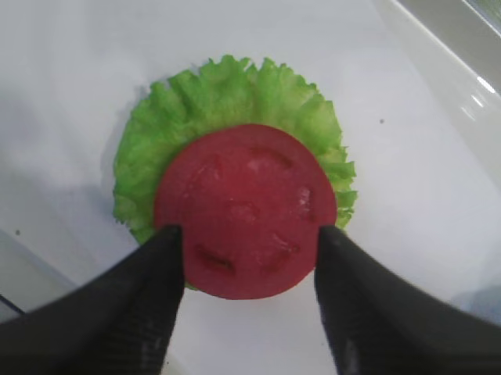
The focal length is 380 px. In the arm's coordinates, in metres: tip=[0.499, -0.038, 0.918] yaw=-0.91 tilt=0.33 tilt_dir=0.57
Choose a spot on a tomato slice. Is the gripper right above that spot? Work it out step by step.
Tomato slice: at (244, 209)
Going straight down, the gripper lands at: (247, 225)
Error right in the picture ~ -0.001 m
Error up in the picture ~ 0.007 m
Picture right, in the arm's axes = (cos(yaw), sin(yaw)) = (cos(-0.91), sin(-0.91)) = (0.614, -0.790)
Picture up, in the arm's axes = (-sin(yaw), cos(yaw)) = (0.790, 0.614)
Move = error right * picture right + error up * picture up = -0.001 * (0.614, -0.790) + 0.007 * (0.790, 0.614) = (0.005, 0.005) m
Target = tip + move = (0.499, -0.038) + (0.005, 0.005) = (0.504, -0.033) m
Length of the move = sqrt(0.005**2 + 0.005**2) = 0.007 m
Lined up (within 0.02 m)? 0.007 < 0.02, so yes
